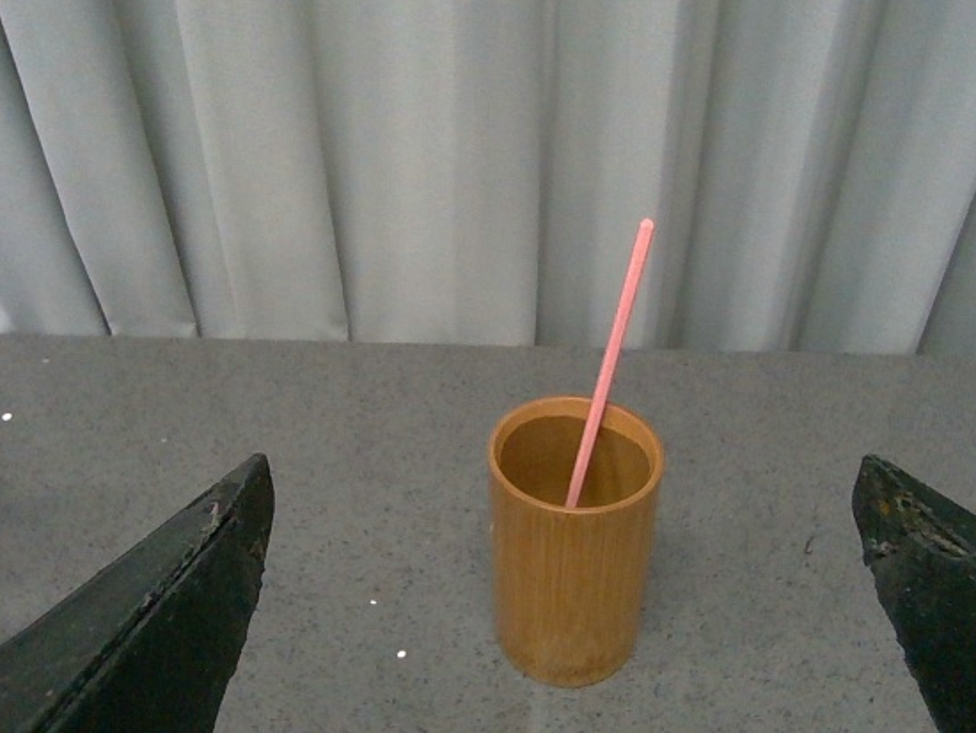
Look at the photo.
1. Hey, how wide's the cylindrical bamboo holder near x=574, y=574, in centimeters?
7.4 centimeters
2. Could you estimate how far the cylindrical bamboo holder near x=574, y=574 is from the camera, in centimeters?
32.2 centimeters
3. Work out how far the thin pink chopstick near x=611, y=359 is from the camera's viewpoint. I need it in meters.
0.355 meters
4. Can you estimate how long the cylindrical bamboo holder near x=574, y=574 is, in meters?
0.149 meters
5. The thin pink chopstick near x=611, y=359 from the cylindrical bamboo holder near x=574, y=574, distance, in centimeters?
10.4 centimeters
